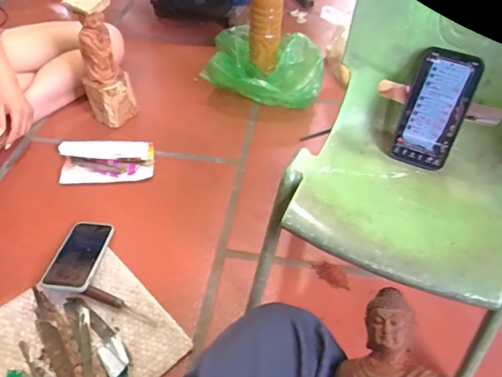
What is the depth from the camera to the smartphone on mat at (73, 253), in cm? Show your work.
Opposite edges: (94, 223), (61, 290)
Real size across the line of sight ≈ 13.6 cm
Size in pixels = √((94 - 61)² + (290 - 223)²) = 75 px
Focal length ≈ 430 px
Distance = focal length · real size / size in pixels = 430 · 13.6 / 75 = 78.0 cm
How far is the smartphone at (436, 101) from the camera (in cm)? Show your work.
Opposite edges: (457, 51), (416, 167)
Real size across the line of sight ≈ 17.1 cm
Size in pixels = √((457 - 416)² + (167 - 51)²) = 123 px
Distance = focal length · real size / size in pixels = 430 · 17.1 / 123 = 59.8 cm
